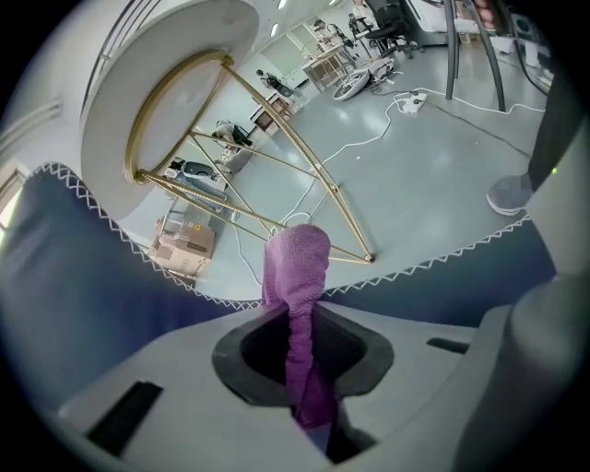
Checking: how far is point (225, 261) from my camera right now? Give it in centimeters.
129.9 centimeters
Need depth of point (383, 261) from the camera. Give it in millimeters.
437 millimeters
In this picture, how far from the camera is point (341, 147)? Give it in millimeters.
789 millimeters
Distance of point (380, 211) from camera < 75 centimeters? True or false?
True
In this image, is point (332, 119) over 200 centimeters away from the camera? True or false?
False
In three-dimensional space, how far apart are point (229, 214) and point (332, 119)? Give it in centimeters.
164.6 centimeters
